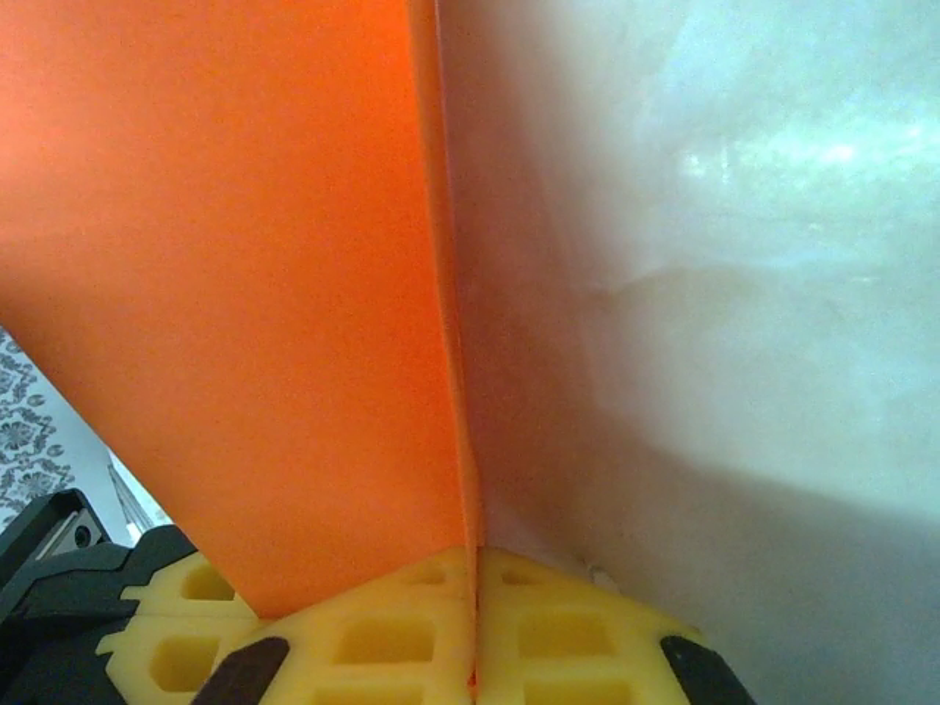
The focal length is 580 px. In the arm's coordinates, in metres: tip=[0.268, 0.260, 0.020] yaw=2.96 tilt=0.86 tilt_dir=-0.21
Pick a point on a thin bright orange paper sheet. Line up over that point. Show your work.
Thin bright orange paper sheet: at (223, 199)
Going straight down, the gripper lands at: (517, 548)
Gap right in the image ~ -0.017 m
Gap up in the image ~ 0.060 m
Image right, in the arm's axes = (cos(yaw), sin(yaw)) = (cos(2.96), sin(2.96)) = (-0.984, 0.181)
Image up, in the arm's axes = (-sin(yaw), cos(yaw)) = (-0.181, -0.984)
Move = gap right * image right + gap up * image up = -0.017 * (-0.984, 0.181) + 0.060 * (-0.181, -0.984) = (0.006, -0.062) m
New position = tip + move = (0.268, 0.260) + (0.006, -0.062) = (0.274, 0.198) m
Length of the move = sqrt(0.006**2 + (-0.062)**2) = 0.062 m
Lined up before moving (within 0.02 m)? 0.062 >= 0.02, so no
